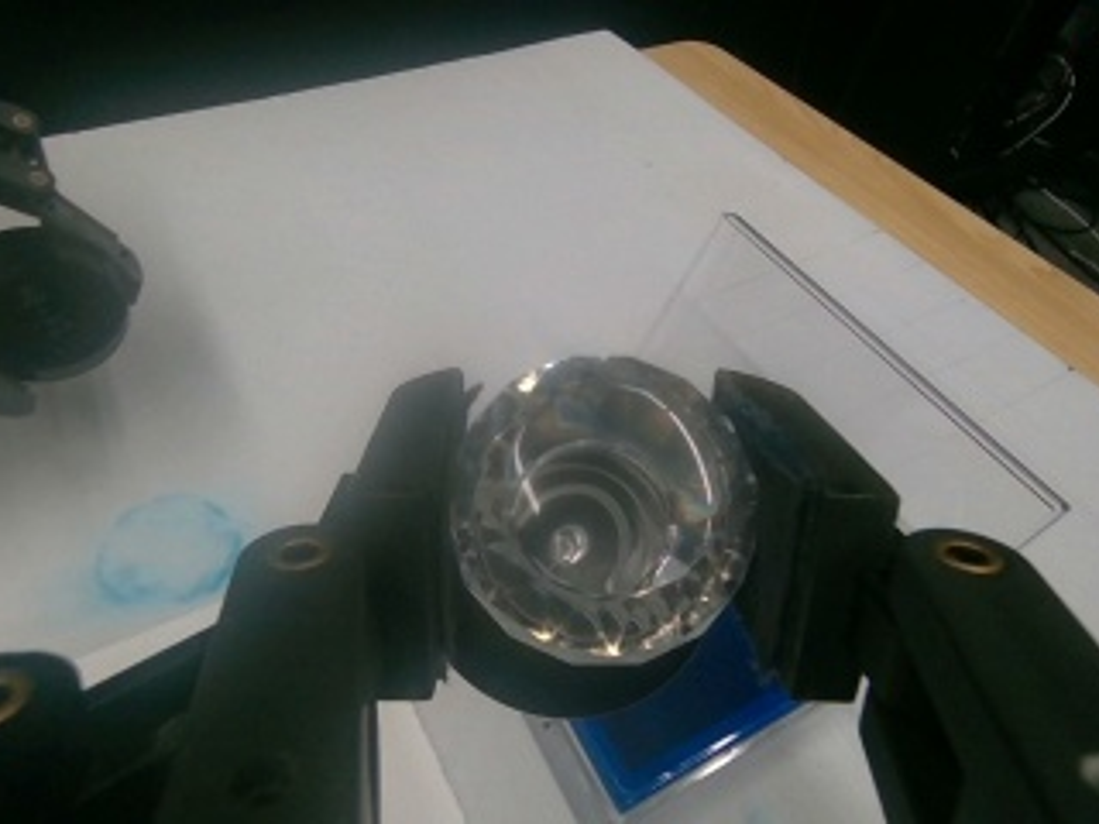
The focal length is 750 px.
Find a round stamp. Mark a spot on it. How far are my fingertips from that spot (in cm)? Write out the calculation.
Where the fingertips would meet: pixel (586, 455), depth ≈ 11.2 cm
Round stamp: pixel (599, 499), depth ≈ 8.7 cm
Forward = object depth - fingertip depth = 8.7 - 11.2 = -2.5 cm
Right of the fingertips ≈ -0.1 cm
Down from the fingertips ≈ 0.4 cm
Straight-line distance = sqrt(forward^2 + right^2 + down^2) = sqrt((-2.5)^2 + (-0.1)^2 + 0.4^2) = 2.5 cm
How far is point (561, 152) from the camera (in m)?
0.447
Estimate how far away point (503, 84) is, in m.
0.496
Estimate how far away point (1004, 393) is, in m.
0.340
